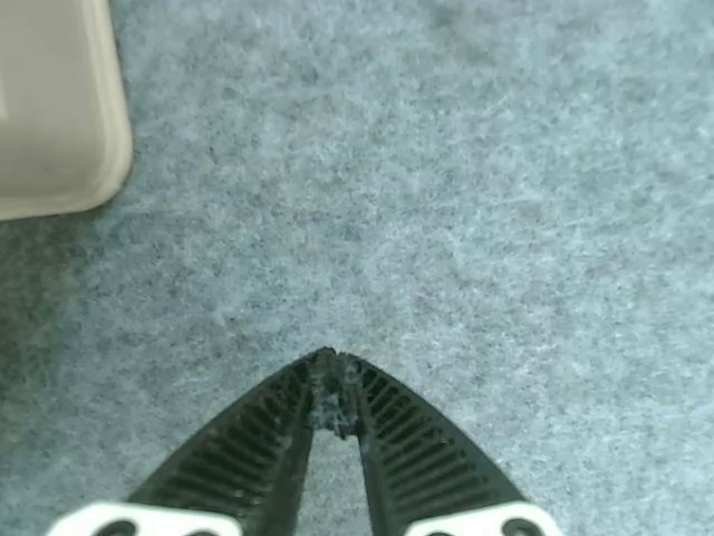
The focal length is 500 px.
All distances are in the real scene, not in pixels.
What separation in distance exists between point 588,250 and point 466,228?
0.033 m

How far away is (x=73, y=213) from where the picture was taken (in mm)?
143

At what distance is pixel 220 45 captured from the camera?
0.135 meters

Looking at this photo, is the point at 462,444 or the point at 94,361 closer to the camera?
the point at 462,444

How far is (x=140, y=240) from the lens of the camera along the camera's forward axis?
0.468ft

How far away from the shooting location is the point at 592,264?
13.4 centimetres

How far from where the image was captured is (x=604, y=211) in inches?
5.22

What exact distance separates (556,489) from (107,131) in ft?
0.516

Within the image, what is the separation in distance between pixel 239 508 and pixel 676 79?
0.456ft

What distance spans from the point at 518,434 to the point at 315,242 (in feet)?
0.257

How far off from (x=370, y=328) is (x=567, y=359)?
2.14 inches

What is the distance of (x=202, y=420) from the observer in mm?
147

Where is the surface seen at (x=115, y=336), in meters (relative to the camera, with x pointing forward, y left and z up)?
(0.146, 0.074, -0.020)

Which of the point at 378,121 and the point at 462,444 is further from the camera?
the point at 378,121

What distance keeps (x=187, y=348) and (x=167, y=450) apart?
0.104 ft

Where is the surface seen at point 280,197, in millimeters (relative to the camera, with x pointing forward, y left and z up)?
(138, 25, 20)

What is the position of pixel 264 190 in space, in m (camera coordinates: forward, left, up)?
(0.139, 0.029, 0.022)

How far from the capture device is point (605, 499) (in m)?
0.143

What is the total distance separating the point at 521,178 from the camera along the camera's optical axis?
133 millimetres

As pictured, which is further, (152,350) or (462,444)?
(152,350)

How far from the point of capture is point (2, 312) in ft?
0.483
